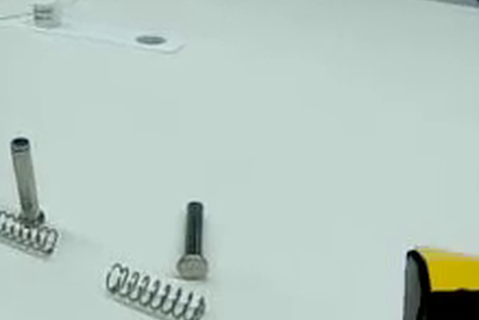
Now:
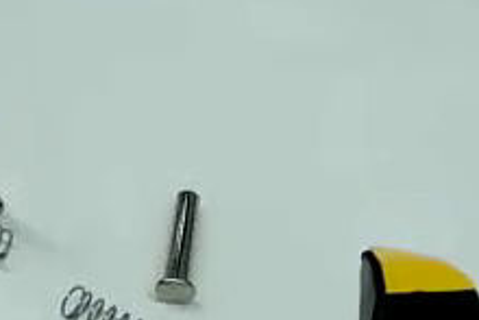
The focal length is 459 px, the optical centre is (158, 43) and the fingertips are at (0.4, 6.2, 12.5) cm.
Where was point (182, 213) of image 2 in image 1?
[192, 216]
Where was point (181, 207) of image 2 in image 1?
[191, 212]
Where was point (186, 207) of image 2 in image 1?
[194, 213]
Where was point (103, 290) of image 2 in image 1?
[137, 266]
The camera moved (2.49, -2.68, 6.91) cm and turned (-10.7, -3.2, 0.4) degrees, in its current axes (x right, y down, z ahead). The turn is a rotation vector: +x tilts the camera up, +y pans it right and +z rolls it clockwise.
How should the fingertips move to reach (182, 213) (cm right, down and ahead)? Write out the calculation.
Match in image 1: (192, 216)
Lens distortion: small
Without the rotation = (192, 216) rotated by (10.7, 3.2, -0.4) degrees = (216, 124)
Disparity in y = 124 - 213 = -89 px
Pixels from centre = 124 - 43 = 81 px
Depth = (focal length * move down - pixels from centre * move ahead) / disparity = (459 * (-2.68) - 81 * 6.91) / (-89) = (-1230.12 - 559.71) / (-89) = -1789.83 / (-89) = 20.1 cm
Right of the camera ≈ 1.1 cm
Down from the camera ≈ 7.8 cm
From the fingertips = (right, down, depth) - fingertips = (1.1, 7.8, 20.1) - (0.4, 6.2, 12.5) = (0.7, 1.6, 7.6) cm
If I closed now, would that point be between the fingertips? no
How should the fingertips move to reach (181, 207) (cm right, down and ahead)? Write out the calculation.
Match in image 1: (191, 212)
Lens distortion: small
Without the rotation = (191, 212) rotated by (10.7, 3.2, -0.4) degrees = (216, 120)
Disparity in y = 120 - 207 = -87 px
Pixels from centre = 120 - 43 = 77 px
Depth = (focal length * move down - pixels from centre * move ahead) / disparity = (459 * (-2.68) - 77 * 6.91) / (-87) = (-1230.12 - 532.07) / (-87) = -1762.19 / (-87) = 20.3 cm
Right of the camera ≈ 1.1 cm
Down from the camera ≈ 7.6 cm
From the fingertips = (right, down, depth) - fingertips = (1.1, 7.6, 20.3) - (0.4, 6.2, 12.5) = (0.7, 1.4, 7.8) cm
If I closed now, would that point be between the fingertips? no
